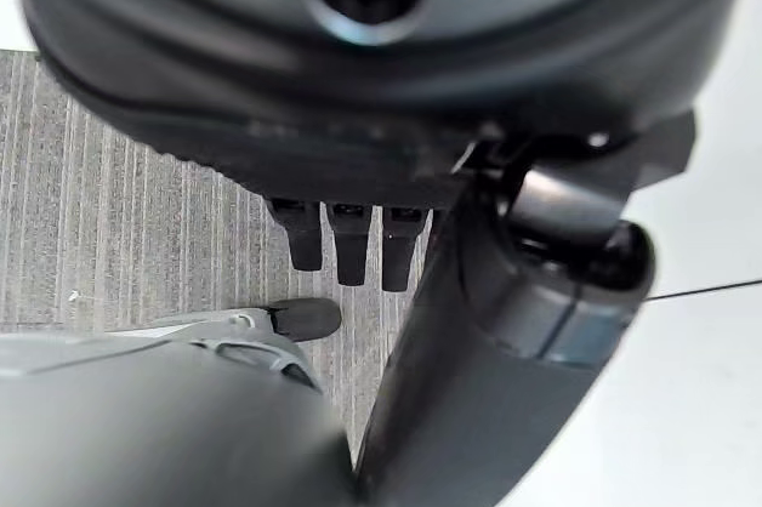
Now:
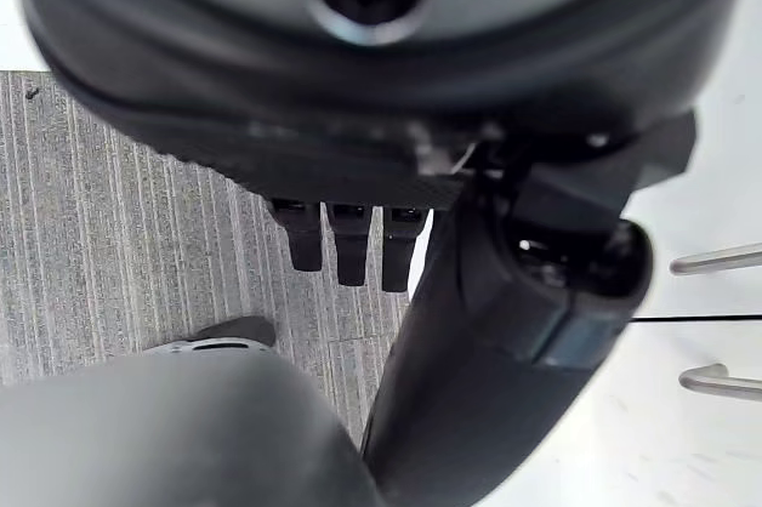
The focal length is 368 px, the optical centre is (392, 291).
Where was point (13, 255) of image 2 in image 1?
[121, 219]
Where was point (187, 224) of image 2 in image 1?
hidden
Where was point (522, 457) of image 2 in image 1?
on the gripper
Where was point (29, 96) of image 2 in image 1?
hidden
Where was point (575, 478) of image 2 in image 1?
[663, 465]
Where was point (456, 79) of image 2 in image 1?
on the gripper
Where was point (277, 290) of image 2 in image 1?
hidden
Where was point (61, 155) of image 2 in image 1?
hidden
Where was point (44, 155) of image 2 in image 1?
hidden
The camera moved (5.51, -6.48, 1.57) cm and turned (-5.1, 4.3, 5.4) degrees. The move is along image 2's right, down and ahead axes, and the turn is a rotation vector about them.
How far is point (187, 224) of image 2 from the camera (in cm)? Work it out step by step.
Match in image 1: hidden, so can't triangulate
Estimated depth ≈ 53.3 cm
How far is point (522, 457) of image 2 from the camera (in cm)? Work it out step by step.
Match in image 1: it moves with the camera, so can't triangulate
Estimated depth ≈ 6.7 cm
